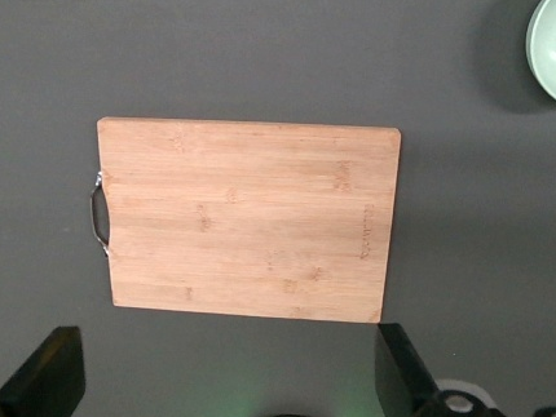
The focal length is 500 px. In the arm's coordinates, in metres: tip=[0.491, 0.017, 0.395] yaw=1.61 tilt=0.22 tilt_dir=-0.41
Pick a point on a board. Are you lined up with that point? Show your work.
Board: pixel (239, 217)
Going straight down, the gripper lands at: (287, 124)
Gap right in the image ≈ -0.053 m
Gap up in the image ≈ -0.107 m
Image right, in the arm's axes = (cos(yaw), sin(yaw)) = (cos(1.61), sin(1.61)) = (-0.039, 0.999)
Image up, in the arm's axes = (-sin(yaw), cos(yaw)) = (-0.999, -0.039)
Move = gap right · image right + gap up · image up = -0.053 · (-0.039, 0.999) + (-0.107) · (-0.999, -0.039) = (0.109, -0.049) m
New position = tip + move = (0.491, 0.017) + (0.109, -0.049) = (0.600, -0.032) m
Distance to move = √(0.109² + (-0.049)²) = 0.120 m
Lined up (within 0.02 m)? 0.120 ≥ 0.02, so no
